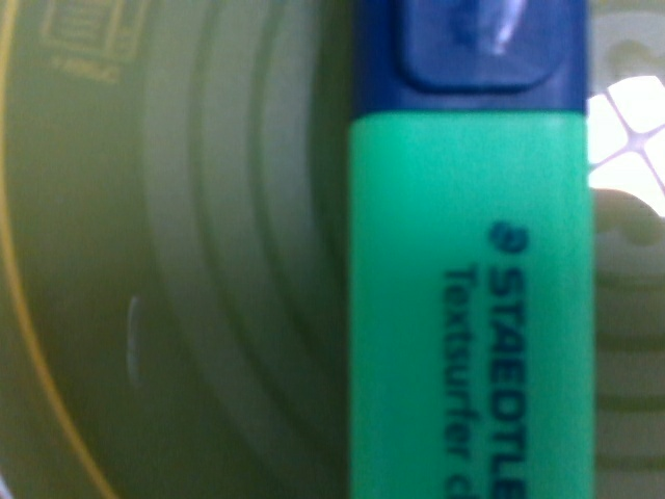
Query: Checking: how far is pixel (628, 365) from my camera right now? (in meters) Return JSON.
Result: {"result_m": 0.074}
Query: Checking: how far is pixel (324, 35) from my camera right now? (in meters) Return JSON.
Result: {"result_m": 0.074}
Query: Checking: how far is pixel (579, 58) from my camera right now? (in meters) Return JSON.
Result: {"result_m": 0.060}
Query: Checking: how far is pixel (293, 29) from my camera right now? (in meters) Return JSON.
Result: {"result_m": 0.074}
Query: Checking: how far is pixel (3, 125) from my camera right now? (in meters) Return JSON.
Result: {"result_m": 0.076}
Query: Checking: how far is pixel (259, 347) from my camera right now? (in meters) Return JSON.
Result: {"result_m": 0.075}
